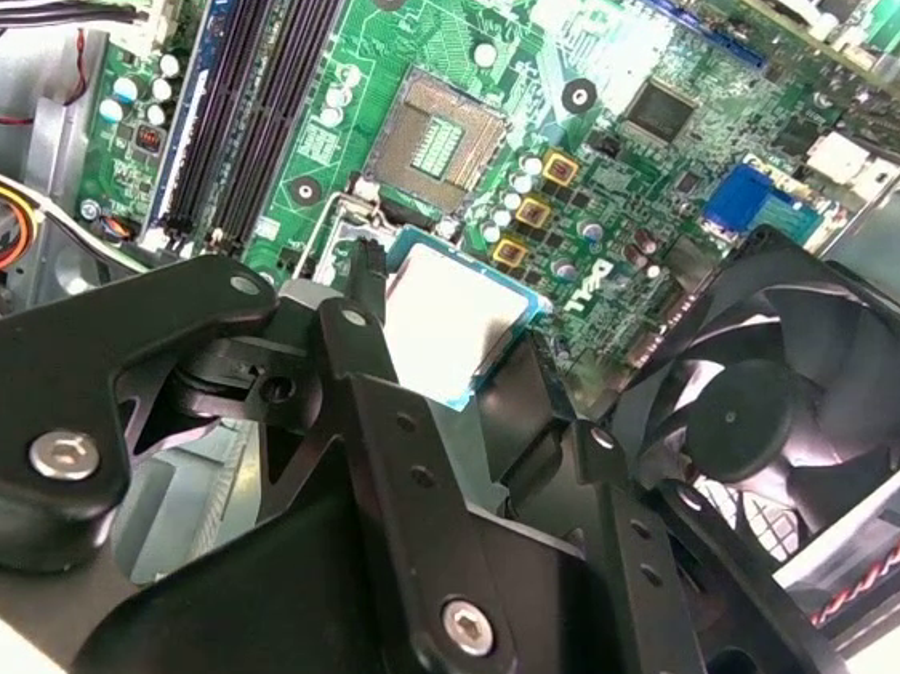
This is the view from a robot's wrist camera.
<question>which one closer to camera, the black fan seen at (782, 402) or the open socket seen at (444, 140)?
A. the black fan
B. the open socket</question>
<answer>A</answer>
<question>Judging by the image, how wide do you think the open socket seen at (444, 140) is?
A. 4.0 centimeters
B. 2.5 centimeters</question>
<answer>A</answer>
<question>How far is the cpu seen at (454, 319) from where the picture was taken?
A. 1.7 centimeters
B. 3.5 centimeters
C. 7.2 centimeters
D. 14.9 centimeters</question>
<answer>D</answer>
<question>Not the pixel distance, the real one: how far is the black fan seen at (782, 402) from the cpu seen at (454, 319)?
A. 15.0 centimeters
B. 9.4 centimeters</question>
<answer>B</answer>
